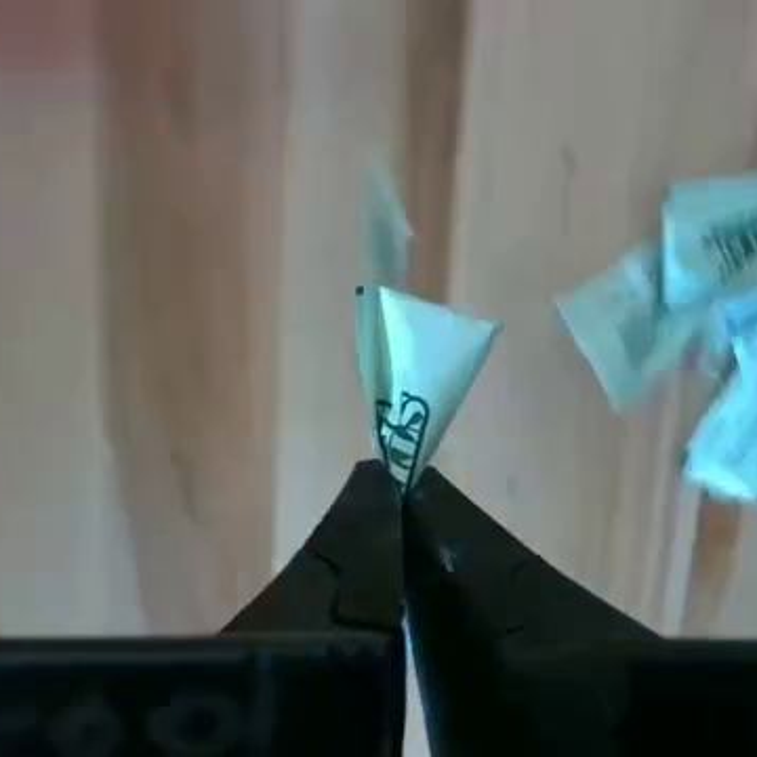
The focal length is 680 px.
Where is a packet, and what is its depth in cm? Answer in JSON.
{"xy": [629, 335], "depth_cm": 18.6}
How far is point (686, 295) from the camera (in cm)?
18.3
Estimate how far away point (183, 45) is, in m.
0.155
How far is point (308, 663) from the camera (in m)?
0.035
